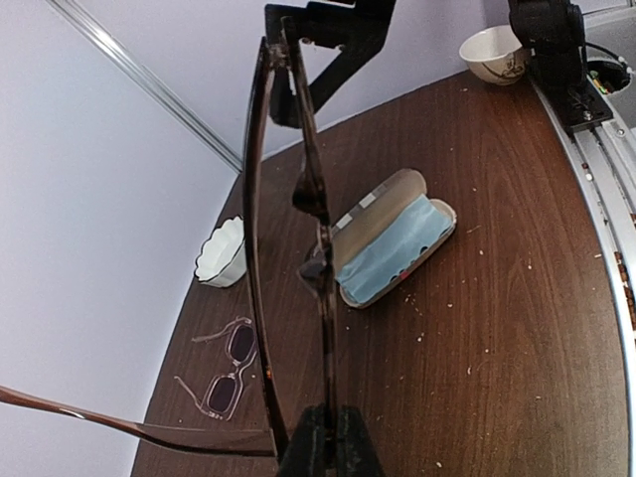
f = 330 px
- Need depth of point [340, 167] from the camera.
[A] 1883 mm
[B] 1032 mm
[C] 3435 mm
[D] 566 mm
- [D]
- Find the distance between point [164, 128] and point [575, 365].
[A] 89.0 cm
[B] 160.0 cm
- [A]
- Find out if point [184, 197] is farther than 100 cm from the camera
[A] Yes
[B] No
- [B]
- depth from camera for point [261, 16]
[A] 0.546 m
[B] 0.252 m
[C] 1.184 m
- [A]
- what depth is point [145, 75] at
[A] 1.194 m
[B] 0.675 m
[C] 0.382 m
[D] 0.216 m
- [B]
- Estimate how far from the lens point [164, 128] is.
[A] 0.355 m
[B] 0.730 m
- [B]
